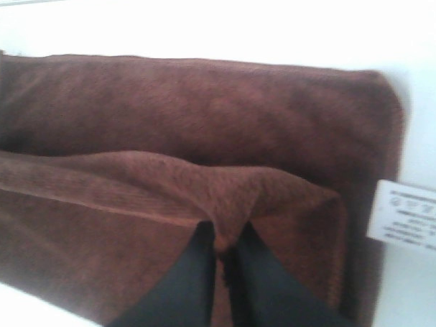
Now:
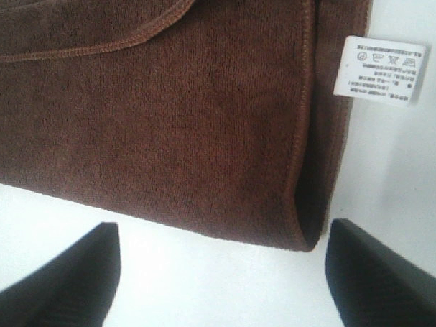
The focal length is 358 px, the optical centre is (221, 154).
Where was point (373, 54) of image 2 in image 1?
[407, 201]
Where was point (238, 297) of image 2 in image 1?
out of view
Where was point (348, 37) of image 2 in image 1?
[380, 181]
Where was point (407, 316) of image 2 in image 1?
on the gripper
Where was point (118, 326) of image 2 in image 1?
out of view
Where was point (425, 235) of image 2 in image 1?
out of view
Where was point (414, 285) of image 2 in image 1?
on the gripper
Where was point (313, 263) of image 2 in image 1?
out of view
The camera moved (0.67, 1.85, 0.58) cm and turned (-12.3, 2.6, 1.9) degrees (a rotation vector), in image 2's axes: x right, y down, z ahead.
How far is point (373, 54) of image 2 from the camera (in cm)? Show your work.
In image 1: (407, 201)
Lens distortion: small
Corrected for the turn = (407, 201) rotated by (12.3, -2.6, -1.9) degrees = (386, 118)
Parallax in y = 118 - 54 = 64 px
Pixels from centre = 118 - 154 = -36 px
Depth = (focal length × move down - pixels from centre × move ahead) / parallax = (358 × 1.85 - (-36) × 0.58) / 64 = (662.3 - (-20.88)) / 64 = 683.18 / 64 = 10.7 cm
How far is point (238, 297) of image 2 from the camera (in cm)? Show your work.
In image 1: out of view, so can't triangulate
Depth ≈ 17.2 cm
